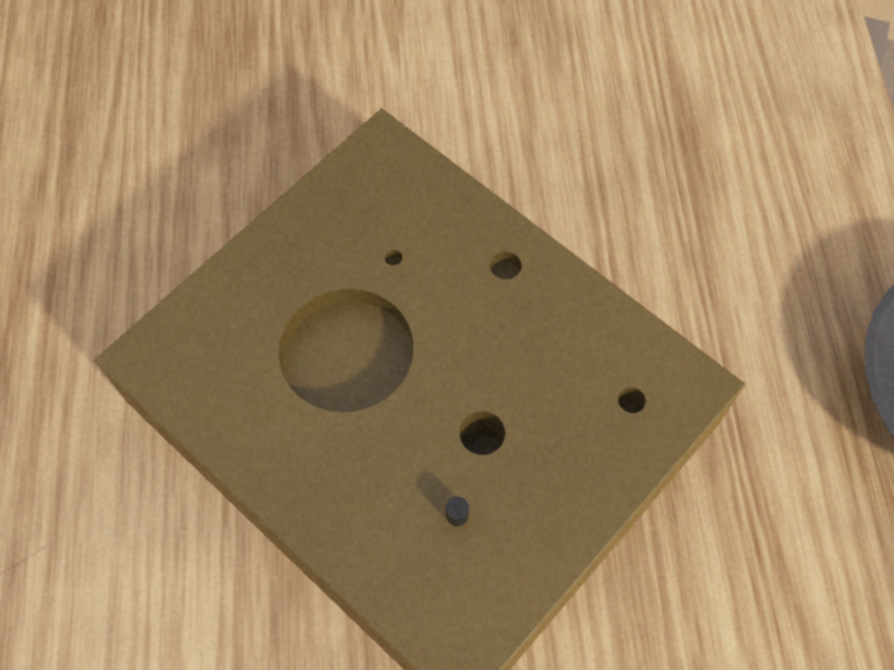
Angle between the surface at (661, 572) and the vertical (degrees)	90
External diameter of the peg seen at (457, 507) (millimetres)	7
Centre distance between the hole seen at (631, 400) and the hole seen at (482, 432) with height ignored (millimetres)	47
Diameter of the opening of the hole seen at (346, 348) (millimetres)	42
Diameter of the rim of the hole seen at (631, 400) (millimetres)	8
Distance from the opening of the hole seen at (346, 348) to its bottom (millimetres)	10
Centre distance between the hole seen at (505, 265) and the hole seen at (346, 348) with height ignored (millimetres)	58
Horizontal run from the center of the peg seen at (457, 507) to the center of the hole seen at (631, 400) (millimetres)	64
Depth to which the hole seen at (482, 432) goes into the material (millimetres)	21
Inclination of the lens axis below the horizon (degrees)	65
